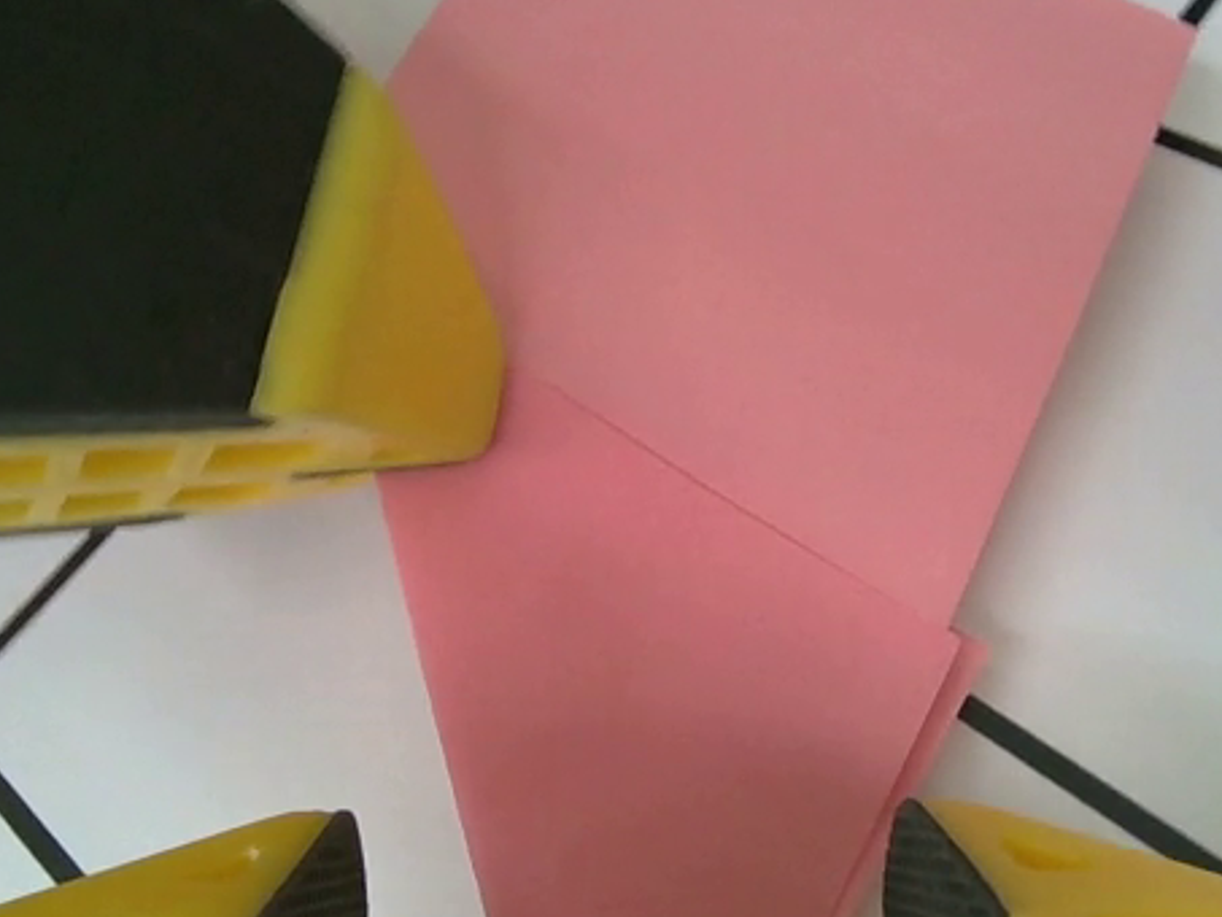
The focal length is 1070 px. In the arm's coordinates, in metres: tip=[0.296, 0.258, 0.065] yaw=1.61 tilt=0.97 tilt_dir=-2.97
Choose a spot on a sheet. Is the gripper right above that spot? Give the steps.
Sheet: at (821, 219)
Spot straight below the gripper: (690, 913)
Error right in the image: about 0.025 m
Error up in the image: about 0.088 m
Image right, in the arm's axes = (cos(yaw), sin(yaw)) = (cos(1.61), sin(1.61)) = (-0.039, 0.999)
Image up, in the arm's axes = (-sin(yaw), cos(yaw)) = (-0.999, -0.039)
Move = error right * image right + error up * image up = 0.025 * (-0.039, 0.999) + 0.088 * (-0.999, -0.039) = (-0.089, 0.022) m
Target = tip + move = (0.296, 0.258) + (-0.089, 0.022) = (0.207, 0.280) m
Length of the move = sqrt((-0.089)^2 + 0.022^2) = 0.092 m
Lined up (within 0.02 m)? 0.092 >= 0.02, so no
